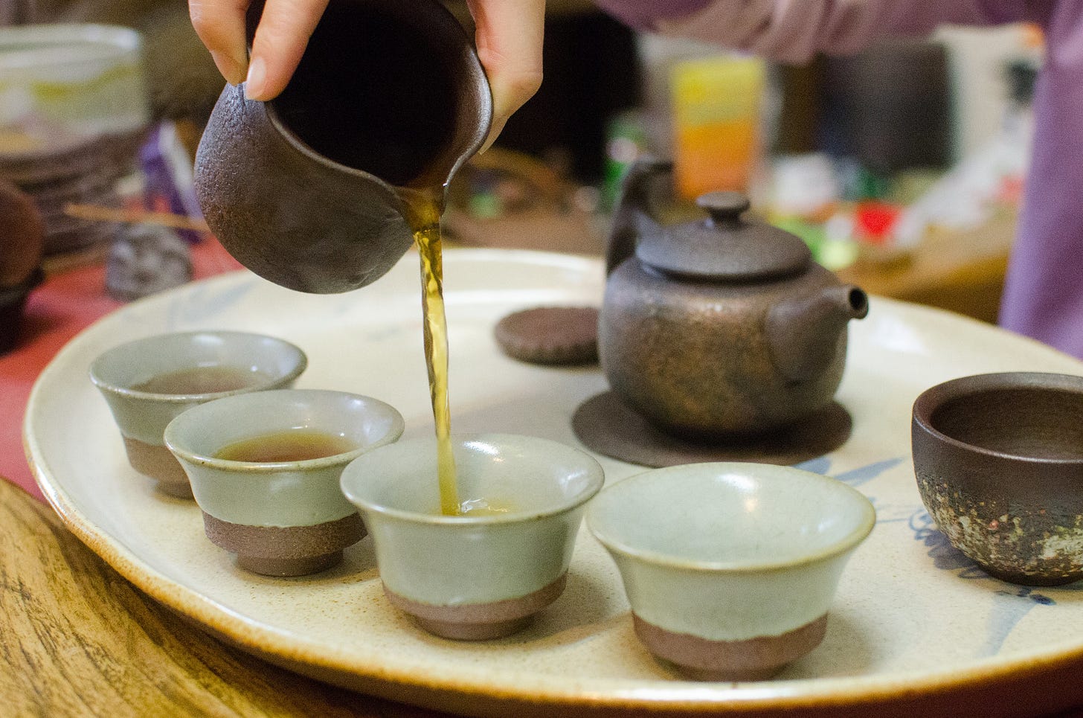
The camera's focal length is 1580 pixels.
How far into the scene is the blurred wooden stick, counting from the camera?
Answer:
73.7cm.
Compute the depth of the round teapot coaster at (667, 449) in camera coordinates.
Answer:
Somewhere near 53.5cm.
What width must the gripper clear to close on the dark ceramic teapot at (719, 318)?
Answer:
It measures about 8.9cm.
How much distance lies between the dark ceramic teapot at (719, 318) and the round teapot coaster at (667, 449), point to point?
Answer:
It comes to 5.3cm.
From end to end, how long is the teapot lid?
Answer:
5.7cm, roughly.
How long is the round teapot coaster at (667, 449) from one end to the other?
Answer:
Roughly 9.4cm at its longest.
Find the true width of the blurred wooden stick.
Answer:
It's about 0.7cm across.
